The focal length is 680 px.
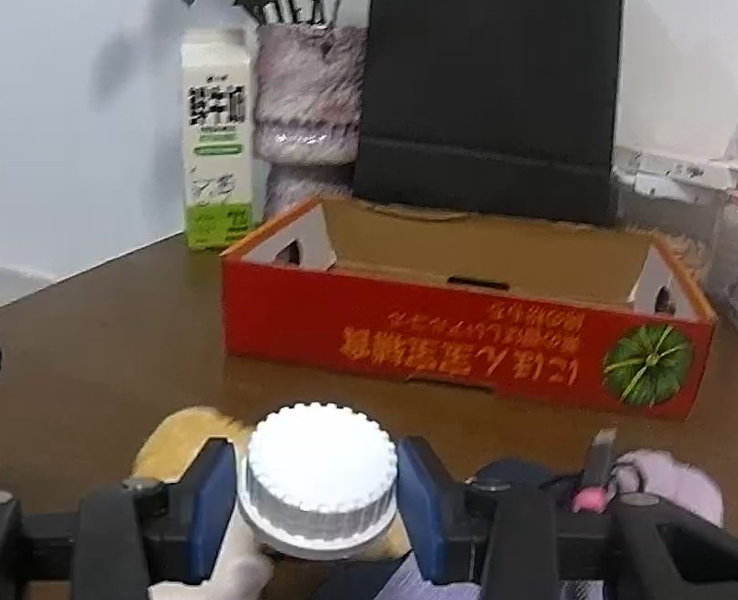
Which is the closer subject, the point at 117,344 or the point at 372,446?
the point at 372,446

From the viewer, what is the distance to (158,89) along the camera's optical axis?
2.894ft

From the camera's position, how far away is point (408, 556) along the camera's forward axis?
0.795ft

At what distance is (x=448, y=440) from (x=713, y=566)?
12.64 inches

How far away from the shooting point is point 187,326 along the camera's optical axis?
0.526 m

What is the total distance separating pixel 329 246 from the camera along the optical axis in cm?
67.5

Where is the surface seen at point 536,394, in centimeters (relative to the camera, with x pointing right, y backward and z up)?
(11.0, -43.8, -6.2)

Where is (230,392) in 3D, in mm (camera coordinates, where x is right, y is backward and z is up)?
(-88, -430, -59)

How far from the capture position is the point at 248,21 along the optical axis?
0.806 metres

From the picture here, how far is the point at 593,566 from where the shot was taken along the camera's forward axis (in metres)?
0.091

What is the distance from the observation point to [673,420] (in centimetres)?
42.2

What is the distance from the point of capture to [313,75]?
0.669m

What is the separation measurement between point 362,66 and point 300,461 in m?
0.620

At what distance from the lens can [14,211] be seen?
105.5 centimetres

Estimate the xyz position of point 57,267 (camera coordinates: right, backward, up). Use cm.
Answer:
(-51.5, -105.4, 5.4)

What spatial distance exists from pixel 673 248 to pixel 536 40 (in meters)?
0.232

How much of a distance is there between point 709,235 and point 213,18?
0.646 meters

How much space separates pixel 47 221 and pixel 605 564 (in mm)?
1109

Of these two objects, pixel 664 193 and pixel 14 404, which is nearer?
pixel 14 404

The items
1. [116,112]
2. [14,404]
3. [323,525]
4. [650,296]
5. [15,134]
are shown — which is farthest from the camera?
[15,134]

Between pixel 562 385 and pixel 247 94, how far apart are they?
449mm

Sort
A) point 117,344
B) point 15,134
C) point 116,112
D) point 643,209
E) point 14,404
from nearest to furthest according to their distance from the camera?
1. point 14,404
2. point 117,344
3. point 643,209
4. point 116,112
5. point 15,134

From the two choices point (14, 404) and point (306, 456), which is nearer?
point (306, 456)
